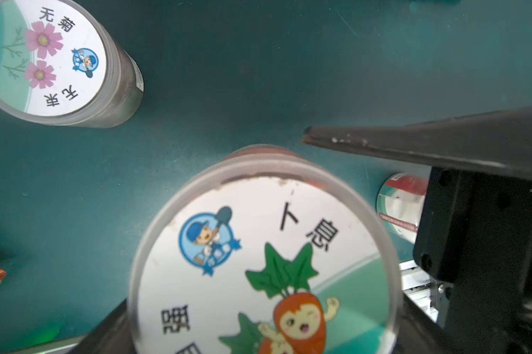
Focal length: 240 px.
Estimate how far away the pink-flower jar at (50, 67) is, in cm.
15.4
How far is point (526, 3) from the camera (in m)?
0.38
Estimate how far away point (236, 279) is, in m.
0.06
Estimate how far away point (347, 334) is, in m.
0.06
